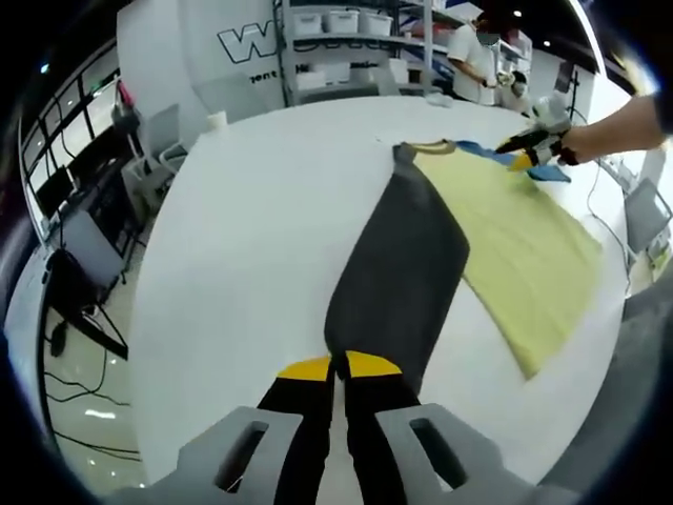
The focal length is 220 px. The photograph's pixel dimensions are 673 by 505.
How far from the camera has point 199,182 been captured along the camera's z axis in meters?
0.384

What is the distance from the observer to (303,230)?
10.22 inches

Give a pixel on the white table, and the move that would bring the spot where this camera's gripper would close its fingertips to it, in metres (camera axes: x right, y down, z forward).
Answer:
(241,241), offset (-0.119, -0.064, 0.131)

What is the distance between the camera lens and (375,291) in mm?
181

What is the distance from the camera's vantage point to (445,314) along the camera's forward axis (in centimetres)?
17.3

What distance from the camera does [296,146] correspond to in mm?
446

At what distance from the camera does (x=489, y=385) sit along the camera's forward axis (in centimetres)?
12.9

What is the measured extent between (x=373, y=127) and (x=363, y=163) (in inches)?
8.97

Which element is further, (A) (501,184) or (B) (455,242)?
(A) (501,184)

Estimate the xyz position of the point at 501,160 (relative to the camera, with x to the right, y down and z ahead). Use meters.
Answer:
(0.369, -0.211, 0.383)

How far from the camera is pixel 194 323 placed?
18.3 centimetres

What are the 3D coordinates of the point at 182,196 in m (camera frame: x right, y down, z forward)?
(-0.317, -0.113, 0.356)

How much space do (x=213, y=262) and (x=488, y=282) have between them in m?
0.307

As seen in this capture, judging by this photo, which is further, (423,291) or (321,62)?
(321,62)

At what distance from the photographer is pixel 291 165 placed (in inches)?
14.94

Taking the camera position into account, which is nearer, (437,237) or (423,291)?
(423,291)

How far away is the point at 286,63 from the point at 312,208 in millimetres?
2499

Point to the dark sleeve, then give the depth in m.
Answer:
(400,275), 0.191 m

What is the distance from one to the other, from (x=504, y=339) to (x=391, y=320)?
0.115 metres
